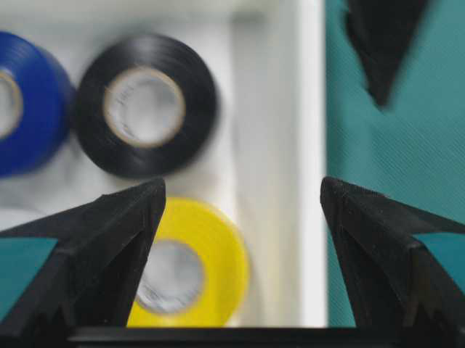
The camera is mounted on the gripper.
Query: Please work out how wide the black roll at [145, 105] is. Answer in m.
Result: Close to 0.063 m.
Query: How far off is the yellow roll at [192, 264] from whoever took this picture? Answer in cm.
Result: The yellow roll at [192, 264] sits about 22.9 cm away.
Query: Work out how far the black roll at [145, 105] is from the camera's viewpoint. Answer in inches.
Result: Close to 9.1 in.
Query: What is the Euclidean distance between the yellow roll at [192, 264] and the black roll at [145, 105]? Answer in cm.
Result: 8.3 cm or so.
